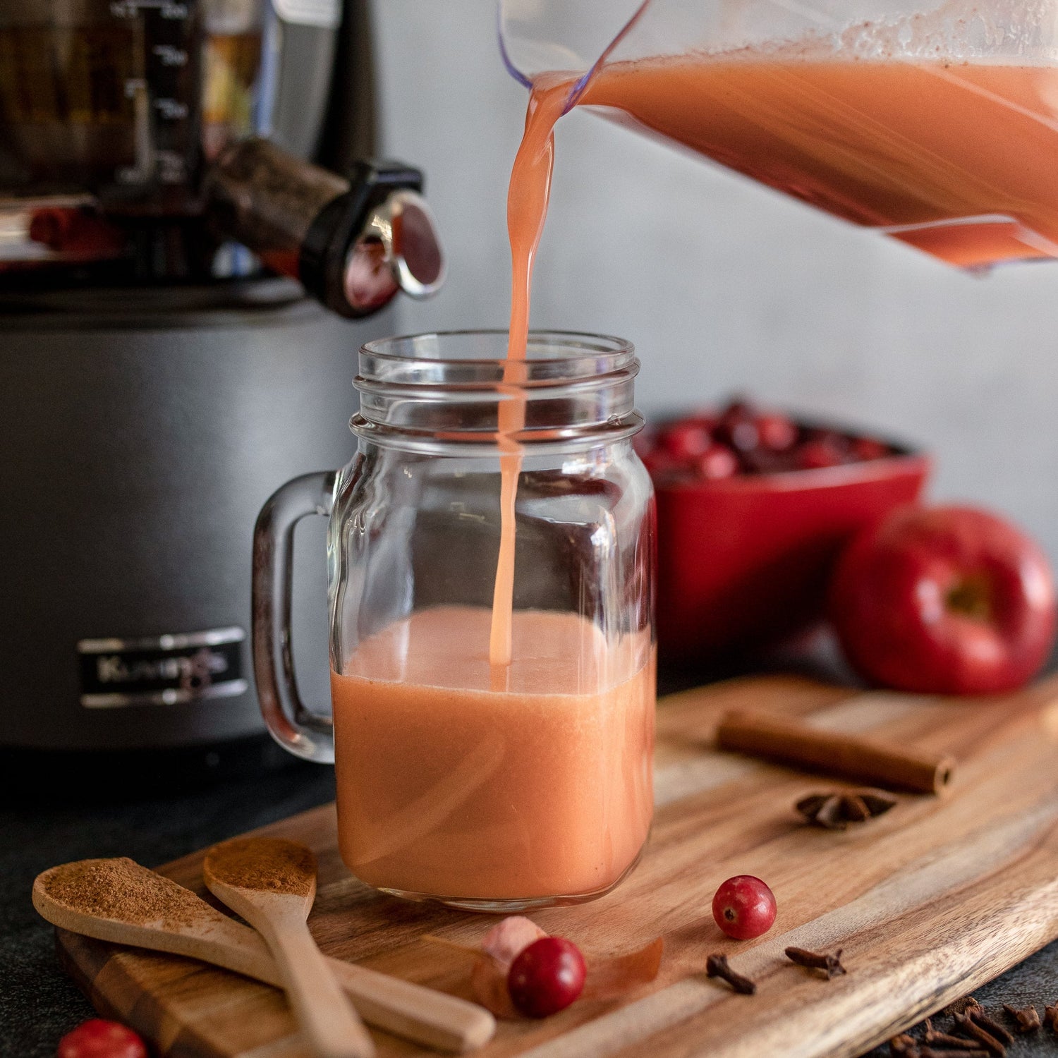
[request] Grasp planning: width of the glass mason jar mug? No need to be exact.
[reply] approx. 91 mm
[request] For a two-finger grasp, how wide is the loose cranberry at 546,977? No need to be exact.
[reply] approx. 15 mm
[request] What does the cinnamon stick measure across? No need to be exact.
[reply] approx. 11 mm
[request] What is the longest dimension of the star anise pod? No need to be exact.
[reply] approx. 25 mm
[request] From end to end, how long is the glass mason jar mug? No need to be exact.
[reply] approx. 132 mm
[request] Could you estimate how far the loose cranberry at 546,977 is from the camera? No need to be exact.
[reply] approx. 403 mm
